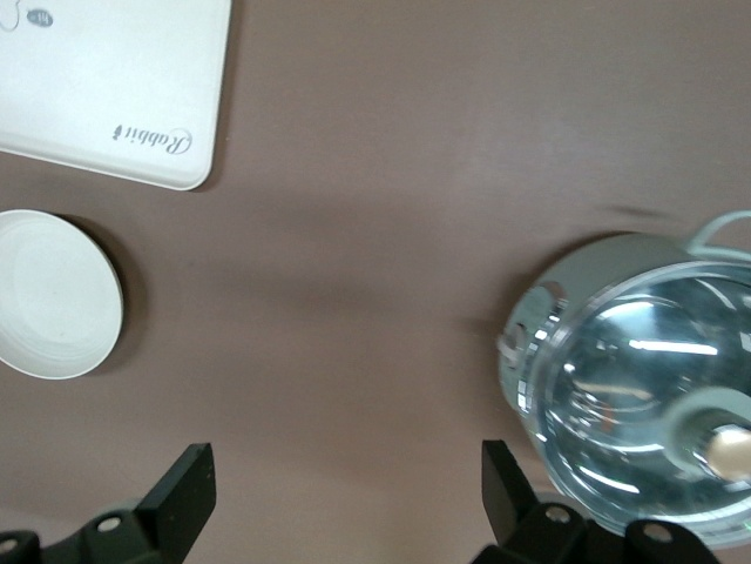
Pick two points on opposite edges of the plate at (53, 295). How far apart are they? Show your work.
Real size ≈ 18.8 cm
Opposite edges: (62, 219), (62, 378)
Size in the image = 378 − 219 = 159 px
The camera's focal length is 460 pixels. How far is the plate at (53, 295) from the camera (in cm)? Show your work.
Depth = focal length × real size / size in the image = 460 × 18.8 / 159 = 54.4 cm
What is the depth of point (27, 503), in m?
0.611
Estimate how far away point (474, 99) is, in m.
0.438
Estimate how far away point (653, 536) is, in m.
0.093
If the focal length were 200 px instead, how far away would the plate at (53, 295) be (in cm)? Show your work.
Depth = focal length × real size / size in the image = 200 × 18.8 / 159 = 23.6 cm
